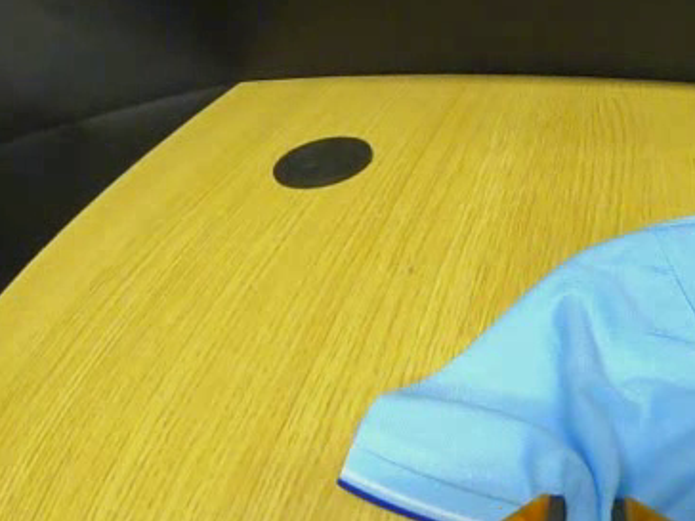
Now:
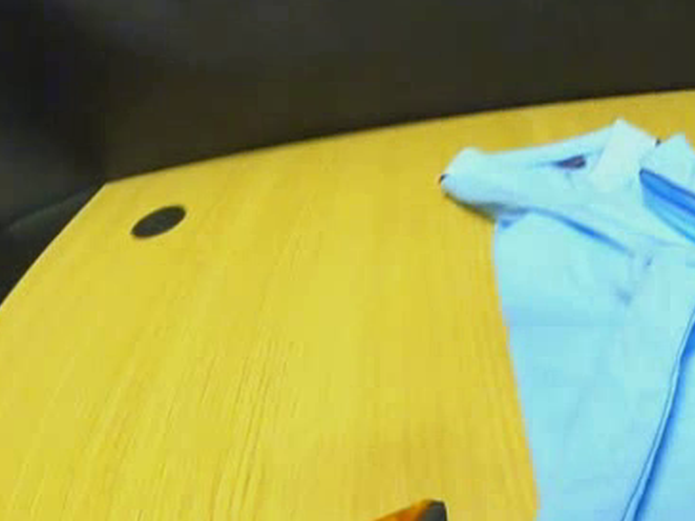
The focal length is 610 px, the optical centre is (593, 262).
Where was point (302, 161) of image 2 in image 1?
[574, 110]
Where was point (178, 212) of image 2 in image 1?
[357, 147]
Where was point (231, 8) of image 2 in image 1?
out of view
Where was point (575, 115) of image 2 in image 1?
out of view
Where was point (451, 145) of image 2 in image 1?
out of view
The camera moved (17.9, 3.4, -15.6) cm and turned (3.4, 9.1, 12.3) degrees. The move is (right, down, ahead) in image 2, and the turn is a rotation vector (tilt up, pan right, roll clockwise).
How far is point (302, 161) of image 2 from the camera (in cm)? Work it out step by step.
In image 1: (574, 110)
Lens distortion: too large to triangulate
Estimated depth ≈ 50.3 cm
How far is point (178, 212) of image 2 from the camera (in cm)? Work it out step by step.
In image 1: (357, 147)
Lens distortion: too large to triangulate
Estimated depth ≈ 43.1 cm
